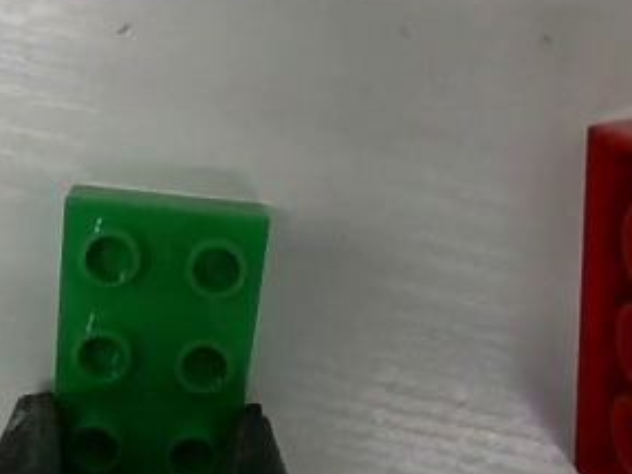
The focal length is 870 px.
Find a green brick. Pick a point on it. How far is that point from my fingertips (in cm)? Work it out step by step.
Where the fingertips would meet: pixel (156, 426), depth ~ 14.9 cm
Green brick: pixel (159, 267), depth ~ 13.3 cm
Ahead = object depth - fingertip depth = 13.3 - 14.9 = -1.6 cm
Right of the fingertips ~ 0.1 cm
Down from the fingertips ~ -2.6 cm
Distance = sqrt(ahead**2 + right**2 + down**2) = sqrt((-1.6)**2 + 0.1**2 + (-2.6)**2) = 3.1 cm
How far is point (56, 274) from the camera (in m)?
0.145
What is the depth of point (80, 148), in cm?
13.7
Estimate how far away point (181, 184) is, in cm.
14.0
